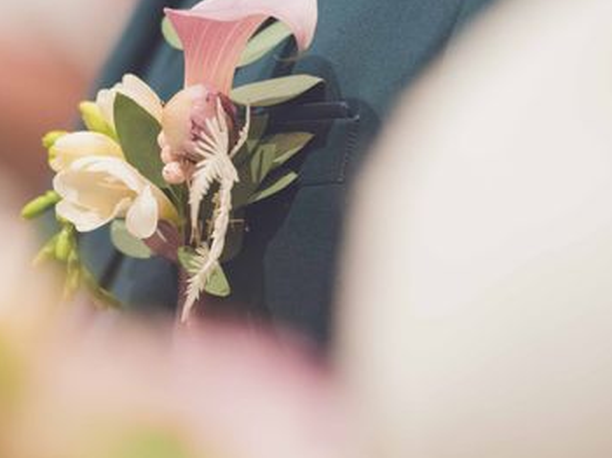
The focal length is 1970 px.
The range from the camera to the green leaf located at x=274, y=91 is 64 centimetres.
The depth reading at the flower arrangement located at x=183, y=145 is 63 centimetres.
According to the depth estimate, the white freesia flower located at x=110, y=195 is 64 centimetres from the camera.
